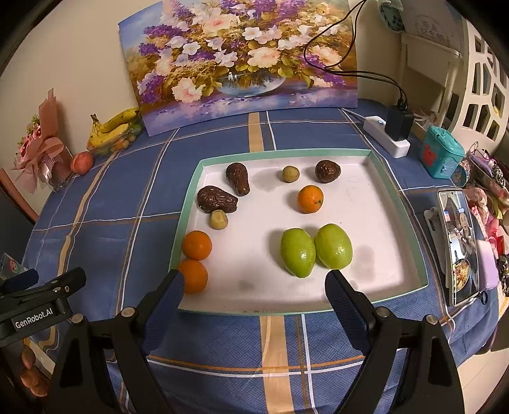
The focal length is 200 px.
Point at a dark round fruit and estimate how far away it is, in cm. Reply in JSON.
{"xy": [328, 171], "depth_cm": 25.0}
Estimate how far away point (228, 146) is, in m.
0.35
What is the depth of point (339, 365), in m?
0.14
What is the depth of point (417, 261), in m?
0.16
